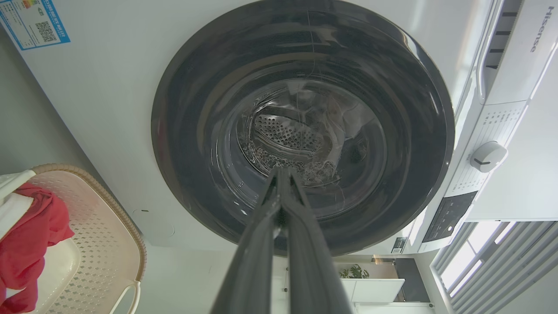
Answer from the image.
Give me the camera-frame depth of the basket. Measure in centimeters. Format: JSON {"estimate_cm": 41.0}
